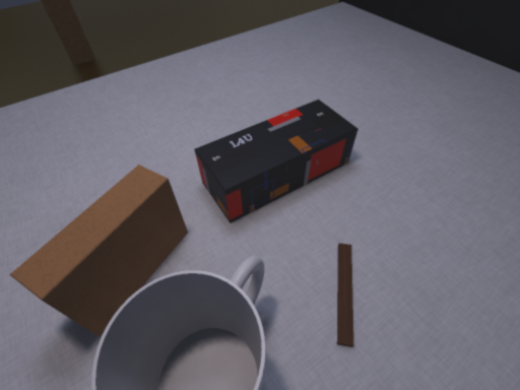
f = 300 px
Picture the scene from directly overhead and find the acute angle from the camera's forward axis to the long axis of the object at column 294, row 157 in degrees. 59°
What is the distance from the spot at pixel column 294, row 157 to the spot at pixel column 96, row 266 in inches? 7.9 inches
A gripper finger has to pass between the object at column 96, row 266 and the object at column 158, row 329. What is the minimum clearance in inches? 2.2 inches
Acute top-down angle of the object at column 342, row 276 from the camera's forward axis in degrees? 11°
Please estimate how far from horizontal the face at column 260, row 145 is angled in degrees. 0°
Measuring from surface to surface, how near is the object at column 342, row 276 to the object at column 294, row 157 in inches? 3.3 inches
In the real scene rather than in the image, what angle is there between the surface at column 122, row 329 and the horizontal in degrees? 89°
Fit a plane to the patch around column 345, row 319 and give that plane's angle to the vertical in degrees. 90°
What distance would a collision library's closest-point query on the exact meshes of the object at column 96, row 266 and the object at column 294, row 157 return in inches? 1.7 inches
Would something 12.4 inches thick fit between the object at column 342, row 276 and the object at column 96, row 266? no
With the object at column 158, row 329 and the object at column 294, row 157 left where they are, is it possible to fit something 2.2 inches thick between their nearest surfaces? yes
